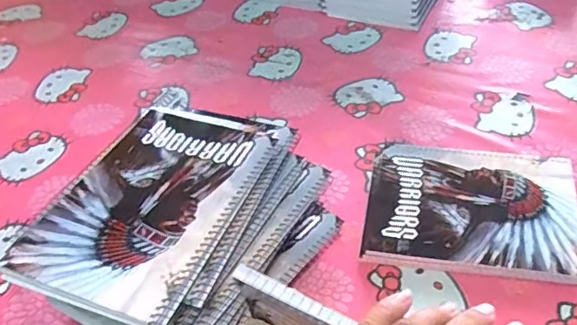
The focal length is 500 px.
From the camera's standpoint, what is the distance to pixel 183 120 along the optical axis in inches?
19.87

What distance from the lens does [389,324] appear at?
9.93 inches

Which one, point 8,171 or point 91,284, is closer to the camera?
point 91,284

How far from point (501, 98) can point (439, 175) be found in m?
0.176

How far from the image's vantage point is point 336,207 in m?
0.519

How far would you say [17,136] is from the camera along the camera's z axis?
669 mm

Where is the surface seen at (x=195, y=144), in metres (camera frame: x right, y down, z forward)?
(-0.087, -0.017, 0.483)

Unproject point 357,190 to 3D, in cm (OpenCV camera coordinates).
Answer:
(7.6, 3.1, 54.0)

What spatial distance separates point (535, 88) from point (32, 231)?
57.9 cm

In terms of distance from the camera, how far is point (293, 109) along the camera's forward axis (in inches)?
25.53

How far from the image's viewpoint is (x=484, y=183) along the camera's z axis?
1.627ft

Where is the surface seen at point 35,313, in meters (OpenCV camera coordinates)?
(-0.231, 0.139, 0.481)

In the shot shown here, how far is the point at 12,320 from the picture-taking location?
480mm

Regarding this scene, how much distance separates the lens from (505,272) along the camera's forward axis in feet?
1.401

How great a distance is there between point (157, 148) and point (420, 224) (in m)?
0.262

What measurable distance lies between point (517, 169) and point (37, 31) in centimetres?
77.3

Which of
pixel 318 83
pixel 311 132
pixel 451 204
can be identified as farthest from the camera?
pixel 318 83

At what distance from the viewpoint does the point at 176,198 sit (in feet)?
1.429

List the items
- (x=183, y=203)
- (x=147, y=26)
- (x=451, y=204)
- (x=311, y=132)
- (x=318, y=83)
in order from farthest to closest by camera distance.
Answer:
1. (x=147, y=26)
2. (x=318, y=83)
3. (x=311, y=132)
4. (x=451, y=204)
5. (x=183, y=203)

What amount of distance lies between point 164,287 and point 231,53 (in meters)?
0.452

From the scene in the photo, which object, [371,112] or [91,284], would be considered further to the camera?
[371,112]

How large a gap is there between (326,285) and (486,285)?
145 millimetres
